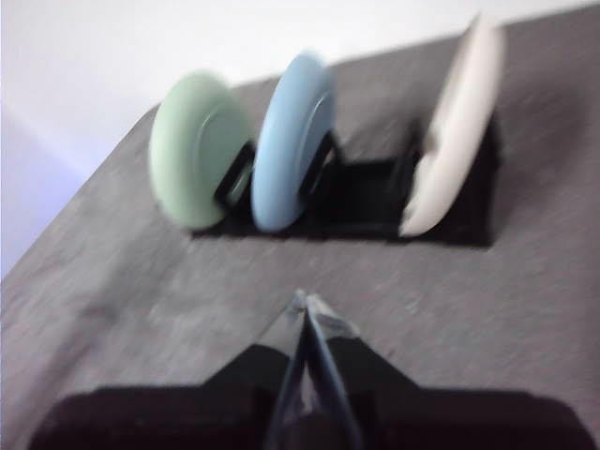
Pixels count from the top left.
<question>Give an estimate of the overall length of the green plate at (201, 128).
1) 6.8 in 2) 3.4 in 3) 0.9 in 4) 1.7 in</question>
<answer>1</answer>
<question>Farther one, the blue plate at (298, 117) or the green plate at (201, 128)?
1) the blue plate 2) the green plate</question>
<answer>2</answer>
